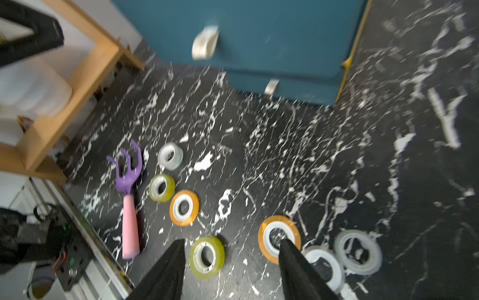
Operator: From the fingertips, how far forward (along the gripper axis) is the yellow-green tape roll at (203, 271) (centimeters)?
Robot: 7.6 centimeters
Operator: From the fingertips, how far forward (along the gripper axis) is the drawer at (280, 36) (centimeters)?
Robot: 6.3 centimeters
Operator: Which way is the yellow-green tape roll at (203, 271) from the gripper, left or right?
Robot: left
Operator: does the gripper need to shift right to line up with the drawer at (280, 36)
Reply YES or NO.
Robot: YES
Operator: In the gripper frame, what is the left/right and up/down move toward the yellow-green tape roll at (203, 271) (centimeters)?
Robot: left: 4.1 centimeters; down: 15.4 centimeters
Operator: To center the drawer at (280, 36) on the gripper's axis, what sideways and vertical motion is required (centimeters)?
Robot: right: 2.9 centimeters; up: 10.1 centimeters
